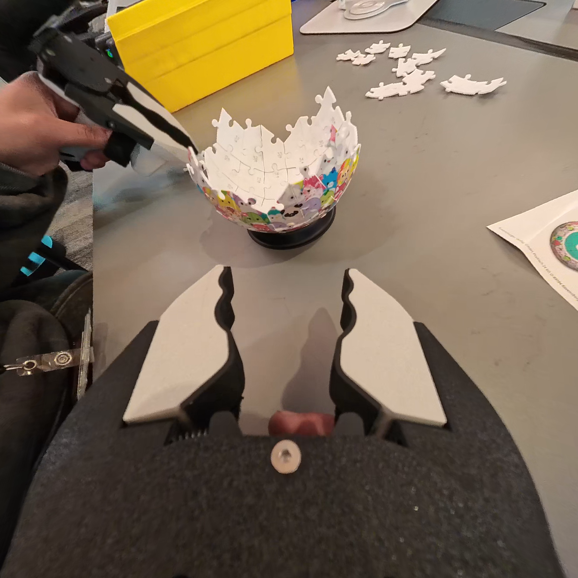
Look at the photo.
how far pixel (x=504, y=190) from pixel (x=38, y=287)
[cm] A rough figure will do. Around 52 centimeters.
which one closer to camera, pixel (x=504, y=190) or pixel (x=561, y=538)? Pixel (x=561, y=538).
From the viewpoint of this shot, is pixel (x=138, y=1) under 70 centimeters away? No.
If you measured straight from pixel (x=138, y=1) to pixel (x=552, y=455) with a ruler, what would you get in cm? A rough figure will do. Around 160 centimeters.
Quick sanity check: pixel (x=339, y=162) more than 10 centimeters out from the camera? Yes.
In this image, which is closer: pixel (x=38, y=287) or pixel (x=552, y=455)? Pixel (x=552, y=455).
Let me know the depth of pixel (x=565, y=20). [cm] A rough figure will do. Around 31 centimeters.
